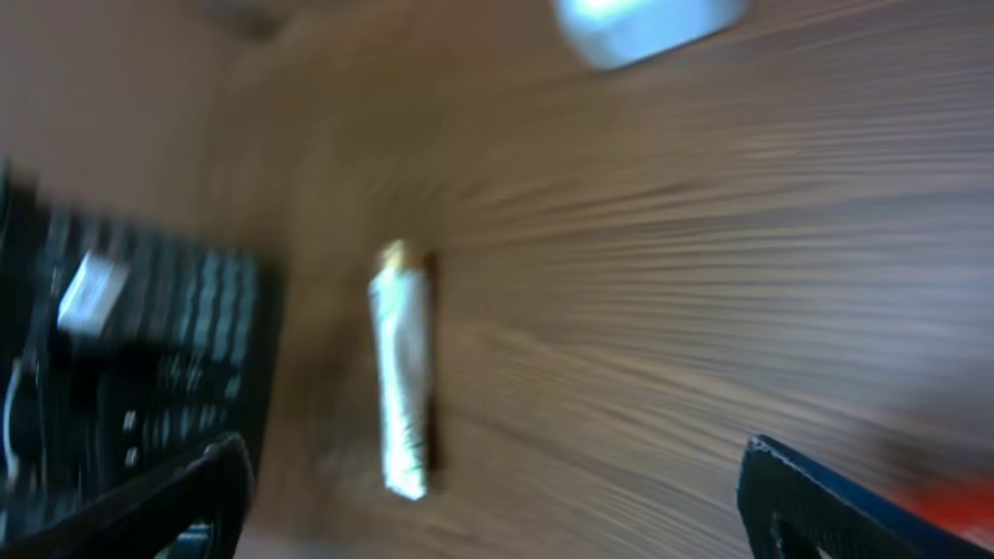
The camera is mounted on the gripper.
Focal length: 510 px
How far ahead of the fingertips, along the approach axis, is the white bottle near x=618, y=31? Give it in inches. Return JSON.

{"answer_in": 12.5}

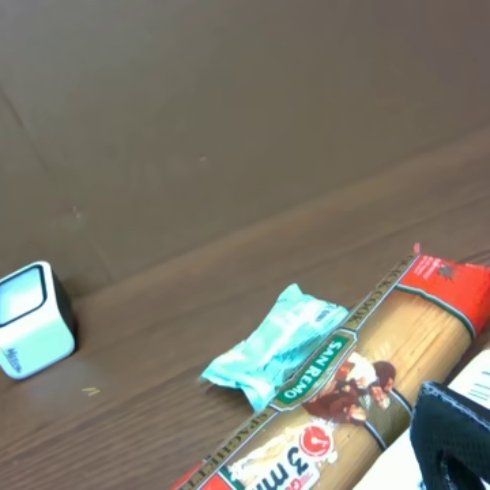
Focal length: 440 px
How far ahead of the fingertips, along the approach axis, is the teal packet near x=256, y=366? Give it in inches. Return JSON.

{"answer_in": 7.9}

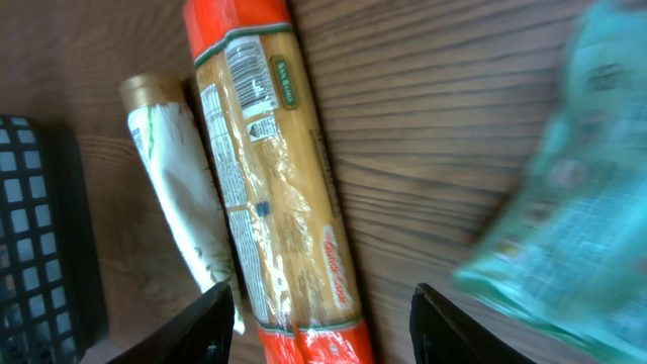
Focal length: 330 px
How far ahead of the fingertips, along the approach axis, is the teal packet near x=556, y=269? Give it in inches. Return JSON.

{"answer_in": 1.1}

